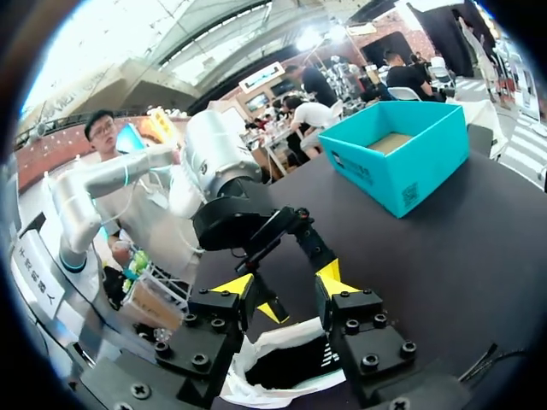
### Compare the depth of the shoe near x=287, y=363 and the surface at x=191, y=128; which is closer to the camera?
The shoe near x=287, y=363.

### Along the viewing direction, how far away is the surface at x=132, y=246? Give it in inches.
54.8in.

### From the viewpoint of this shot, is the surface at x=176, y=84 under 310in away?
Yes.

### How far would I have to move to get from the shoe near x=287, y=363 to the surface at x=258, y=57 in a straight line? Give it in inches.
296.3in.

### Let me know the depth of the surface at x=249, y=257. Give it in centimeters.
23.6cm.

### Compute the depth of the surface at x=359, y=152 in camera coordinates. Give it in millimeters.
323mm.

